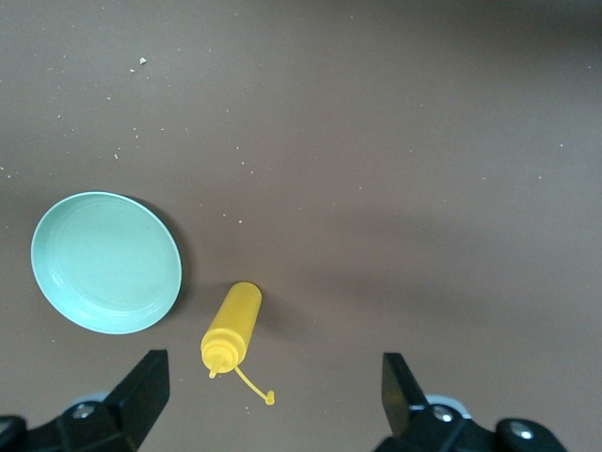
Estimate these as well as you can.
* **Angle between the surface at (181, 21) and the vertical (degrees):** 90 degrees
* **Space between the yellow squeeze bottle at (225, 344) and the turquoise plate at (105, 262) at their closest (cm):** 6.9 centimetres
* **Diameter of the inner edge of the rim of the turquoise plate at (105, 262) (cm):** 18.8 centimetres
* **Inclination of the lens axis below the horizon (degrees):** 75 degrees
